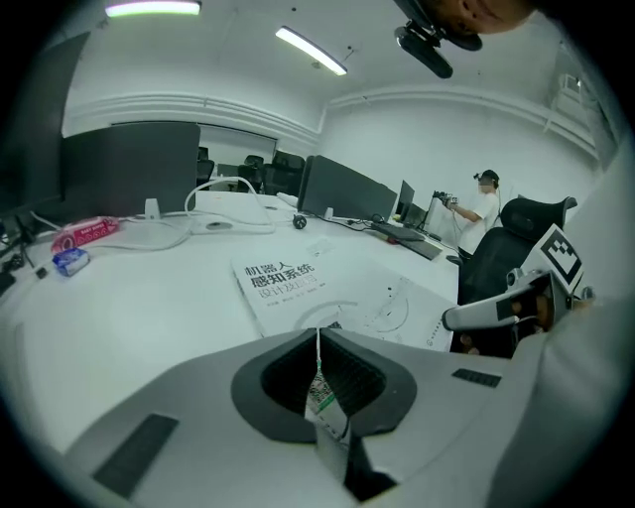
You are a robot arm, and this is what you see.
Query: Compute the depth of the surface at (265, 293) in camera coordinates.
Result: 177 millimeters
Query: In three-dimensional space, how far apart are the surface at (307, 345) and the surface at (301, 252)?
Result: 237 millimeters
Query: dist the surface at (375, 125) to the surface at (265, 293)?
Result: 3409 millimeters
Query: Distance from the surface at (257, 147) to the surface at (407, 360)?
Result: 4166 millimeters
